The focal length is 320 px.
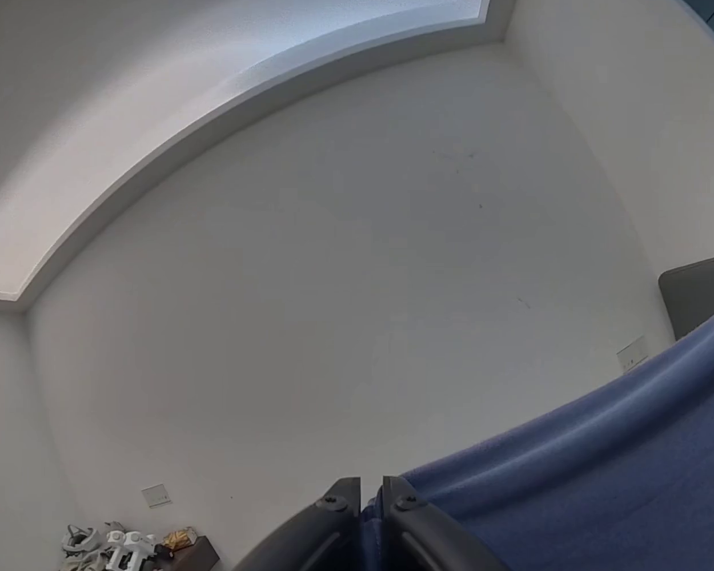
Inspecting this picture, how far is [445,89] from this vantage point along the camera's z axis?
127.8 centimetres

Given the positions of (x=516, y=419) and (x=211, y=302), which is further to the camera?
(x=211, y=302)

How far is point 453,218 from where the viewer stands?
45.79 inches

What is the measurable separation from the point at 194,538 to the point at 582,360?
5.922ft

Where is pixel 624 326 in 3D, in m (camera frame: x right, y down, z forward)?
(1.068, 0.120, 1.004)

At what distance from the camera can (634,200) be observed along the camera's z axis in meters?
1.016

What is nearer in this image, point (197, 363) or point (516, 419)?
point (516, 419)

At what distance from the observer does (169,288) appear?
126.3cm

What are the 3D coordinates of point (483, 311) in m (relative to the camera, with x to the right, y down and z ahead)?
(0.447, 0.083, 1.090)

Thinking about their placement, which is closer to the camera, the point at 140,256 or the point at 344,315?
the point at 344,315

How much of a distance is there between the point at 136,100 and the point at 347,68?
120.9 centimetres

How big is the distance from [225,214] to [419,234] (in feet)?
2.584

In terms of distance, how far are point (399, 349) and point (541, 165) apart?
960 millimetres

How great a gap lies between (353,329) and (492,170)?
32.62 inches

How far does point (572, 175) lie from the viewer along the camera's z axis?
1141mm

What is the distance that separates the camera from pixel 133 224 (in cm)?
135.9

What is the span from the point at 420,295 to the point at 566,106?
1160mm

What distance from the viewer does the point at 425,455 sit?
1.021 m

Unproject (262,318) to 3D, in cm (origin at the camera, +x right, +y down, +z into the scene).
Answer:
(-35.5, 11.9, 118.2)

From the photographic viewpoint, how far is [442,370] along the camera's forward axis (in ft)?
3.511

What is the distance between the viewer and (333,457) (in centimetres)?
106.0
